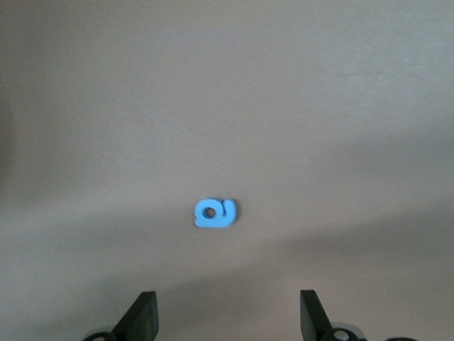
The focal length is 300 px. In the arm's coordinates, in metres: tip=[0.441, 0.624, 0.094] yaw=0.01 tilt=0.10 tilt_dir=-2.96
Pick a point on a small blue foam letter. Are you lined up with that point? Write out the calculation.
Small blue foam letter: at (223, 218)
Going straight down, the gripper lands at: (246, 243)
Gap right in the picture: about -0.017 m
Gap up in the picture: about 0.024 m
Picture right, in the arm's axes = (cos(yaw), sin(yaw)) = (cos(0.01), sin(0.01)) = (1.000, 0.010)
Picture up, in the arm's axes = (-sin(yaw), cos(yaw)) = (-0.010, 1.000)
Move = gap right * picture right + gap up * picture up = -0.017 * (1.000, 0.010) + 0.024 * (-0.010, 1.000) = (-0.017, 0.024) m
New position = tip + move = (0.441, 0.624) + (-0.017, 0.024) = (0.424, 0.648) m
Distance to move = sqrt((-0.017)^2 + 0.024^2) = 0.029 m
Lined up (within 0.02 m)? 0.029 >= 0.02, so no
